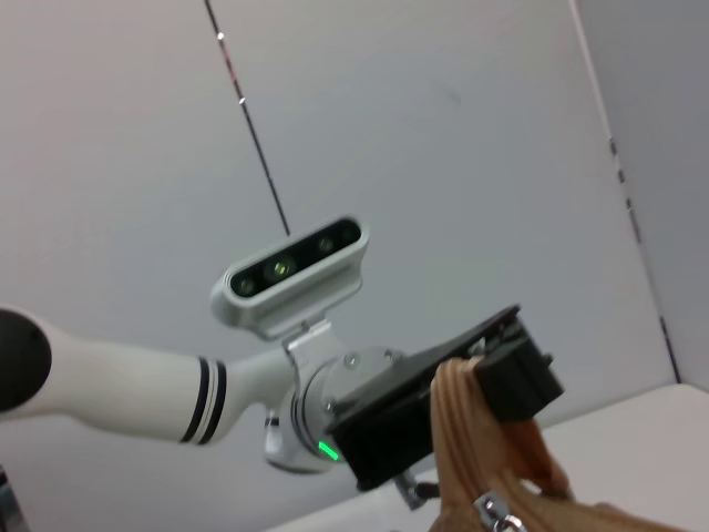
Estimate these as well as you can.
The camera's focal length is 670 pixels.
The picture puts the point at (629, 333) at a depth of 83.9 cm.
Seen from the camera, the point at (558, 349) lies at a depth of 83.4 cm.
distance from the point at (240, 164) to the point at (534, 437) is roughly 63.1 cm
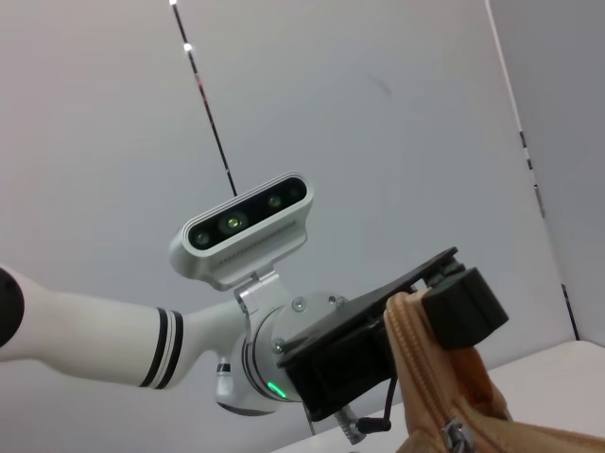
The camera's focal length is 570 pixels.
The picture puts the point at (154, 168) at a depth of 74.5 cm.
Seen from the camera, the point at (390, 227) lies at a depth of 79.2 cm.
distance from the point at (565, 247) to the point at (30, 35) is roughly 74.6 cm
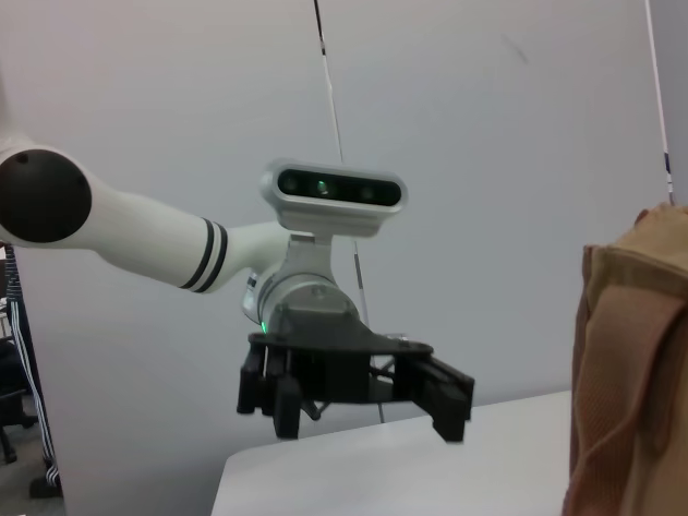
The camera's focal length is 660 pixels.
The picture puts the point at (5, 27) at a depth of 76.7 cm.
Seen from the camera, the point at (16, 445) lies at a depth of 376.3 cm.
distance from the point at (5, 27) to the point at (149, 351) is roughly 40.9 cm
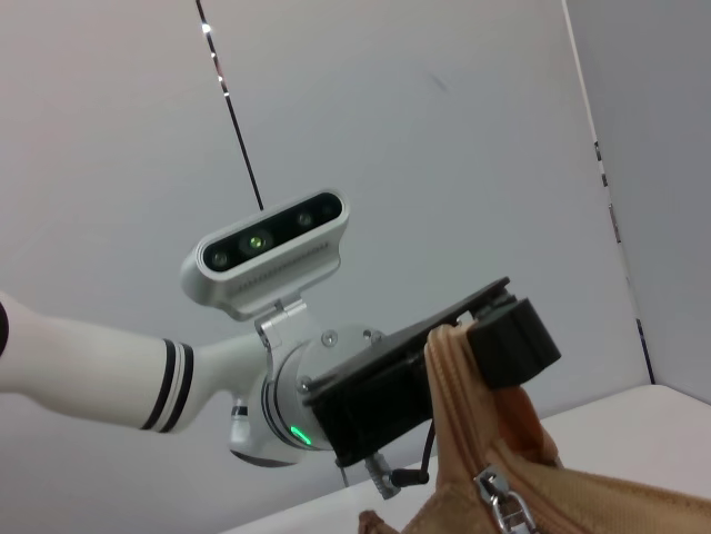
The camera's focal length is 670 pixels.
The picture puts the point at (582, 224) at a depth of 82.1 cm.
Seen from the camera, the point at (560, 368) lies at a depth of 83.7 cm.
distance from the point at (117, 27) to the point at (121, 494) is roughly 51.9 cm
